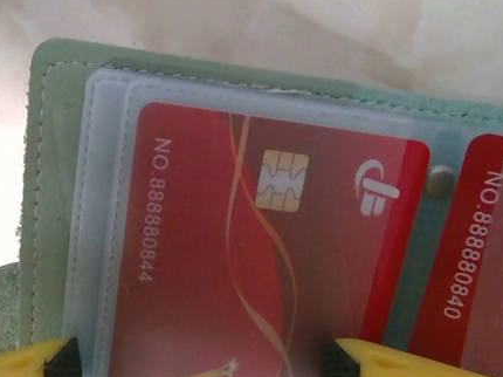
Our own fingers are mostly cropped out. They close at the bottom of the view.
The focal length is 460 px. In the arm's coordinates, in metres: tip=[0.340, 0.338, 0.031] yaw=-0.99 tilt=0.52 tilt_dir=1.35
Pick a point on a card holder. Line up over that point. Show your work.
Card holder: at (50, 171)
Where the gripper would land: (204, 361)
Gap right in the picture ≈ -0.025 m
Gap up in the picture ≈ 0.039 m
Picture right, in the arm's axes = (cos(yaw), sin(yaw)) = (cos(-0.99), sin(-0.99)) = (0.549, -0.836)
Picture up, in the arm's axes = (-sin(yaw), cos(yaw)) = (0.836, 0.549)
Move = gap right · picture right + gap up · picture up = -0.025 · (0.549, -0.836) + 0.039 · (0.836, 0.549) = (0.019, 0.042) m
Target = tip + move = (0.340, 0.338) + (0.019, 0.042) = (0.359, 0.380) m
Length of the move = √(0.019² + 0.042²) = 0.046 m
Lined up before moving (within 0.02 m)? 0.046 ≥ 0.02, so no
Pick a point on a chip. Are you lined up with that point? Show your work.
Chip: at (282, 180)
Where the gripper would land: (204, 361)
Gap right in the picture ≈ 0.016 m
Gap up in the picture ≈ 0.037 m
Picture right, in the arm's axes = (cos(yaw), sin(yaw)) = (cos(-0.99), sin(-0.99)) = (0.549, -0.836)
Picture up, in the arm's axes = (-sin(yaw), cos(yaw)) = (0.836, 0.549)
Move = gap right · picture right + gap up · picture up = 0.016 · (0.549, -0.836) + 0.037 · (0.836, 0.549) = (0.040, 0.007) m
Target = tip + move = (0.340, 0.338) + (0.040, 0.007) = (0.380, 0.345) m
Length of the move = √(0.040² + 0.007²) = 0.041 m
Lined up (within 0.02 m)? 0.041 ≥ 0.02, so no
